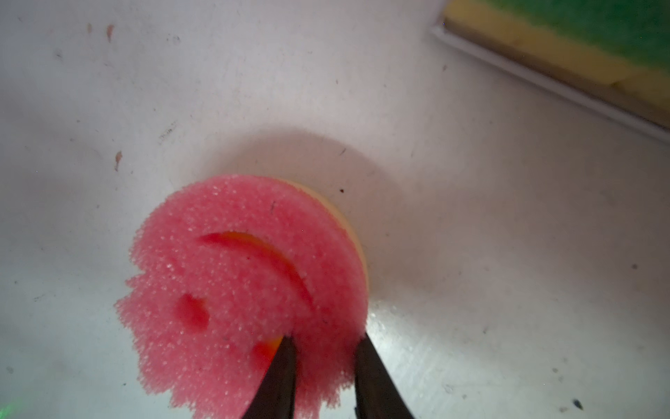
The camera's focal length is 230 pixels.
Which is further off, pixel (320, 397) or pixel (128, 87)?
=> Pixel (128, 87)
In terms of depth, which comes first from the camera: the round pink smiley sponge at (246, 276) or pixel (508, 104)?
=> The round pink smiley sponge at (246, 276)
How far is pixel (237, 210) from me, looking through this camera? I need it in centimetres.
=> About 8.7 cm
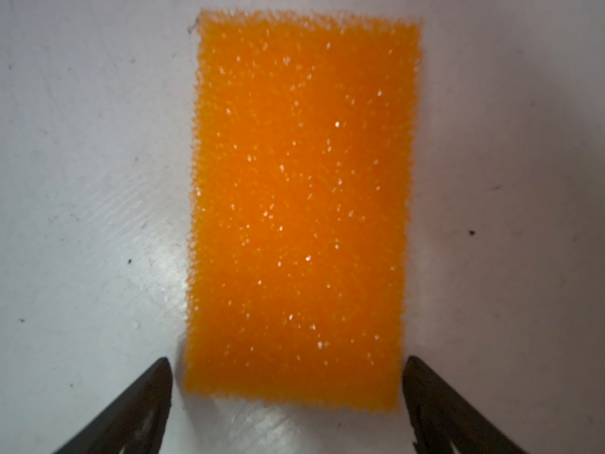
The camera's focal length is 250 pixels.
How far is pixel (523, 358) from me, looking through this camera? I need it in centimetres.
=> About 10.3 cm
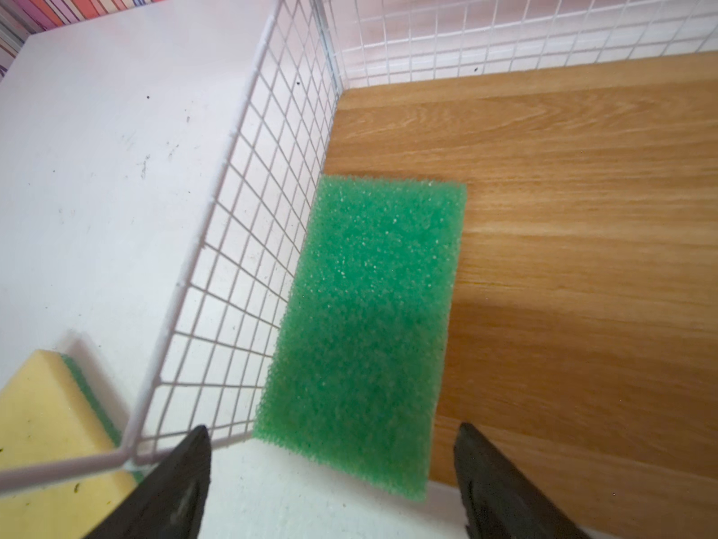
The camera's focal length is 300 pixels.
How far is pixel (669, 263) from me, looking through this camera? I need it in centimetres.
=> About 12.9 cm
